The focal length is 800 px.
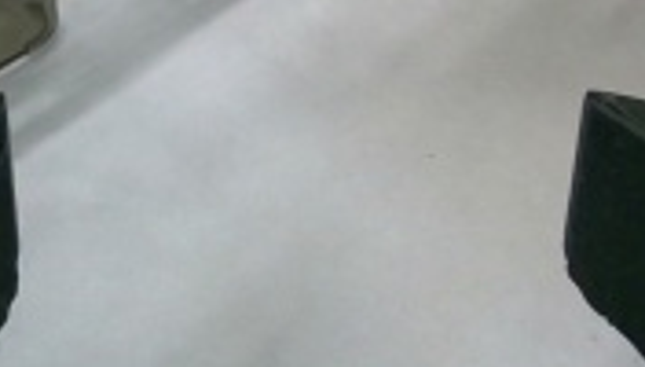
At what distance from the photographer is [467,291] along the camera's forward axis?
0.629ft

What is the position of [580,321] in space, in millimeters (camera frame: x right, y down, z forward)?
(58, 30, 194)

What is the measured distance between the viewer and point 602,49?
0.820 ft

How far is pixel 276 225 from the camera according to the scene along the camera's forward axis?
0.19 metres

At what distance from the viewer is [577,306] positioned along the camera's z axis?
0.642 feet

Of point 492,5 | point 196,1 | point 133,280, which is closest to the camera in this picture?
point 133,280

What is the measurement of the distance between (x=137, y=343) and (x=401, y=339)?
5.7cm

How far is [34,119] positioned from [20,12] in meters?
0.03

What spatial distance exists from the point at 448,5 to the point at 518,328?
10.6 cm

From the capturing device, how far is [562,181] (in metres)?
0.22

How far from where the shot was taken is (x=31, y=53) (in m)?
0.21

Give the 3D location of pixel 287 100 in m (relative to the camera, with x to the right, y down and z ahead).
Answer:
(-0.010, -0.022, 0.214)

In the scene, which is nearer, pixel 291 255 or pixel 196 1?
pixel 291 255

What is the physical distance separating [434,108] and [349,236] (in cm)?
5.0

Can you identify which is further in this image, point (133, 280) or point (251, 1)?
point (251, 1)

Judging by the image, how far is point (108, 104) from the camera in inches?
7.94

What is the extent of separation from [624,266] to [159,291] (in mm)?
109

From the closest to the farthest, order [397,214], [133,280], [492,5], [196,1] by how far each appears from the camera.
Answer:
[133,280]
[397,214]
[196,1]
[492,5]

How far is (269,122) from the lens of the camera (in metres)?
0.21

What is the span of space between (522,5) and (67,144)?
5.85 inches

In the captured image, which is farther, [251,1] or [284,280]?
[251,1]

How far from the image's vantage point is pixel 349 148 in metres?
0.21

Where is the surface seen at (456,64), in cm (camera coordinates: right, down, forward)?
(3.8, -3.5, 23.5)
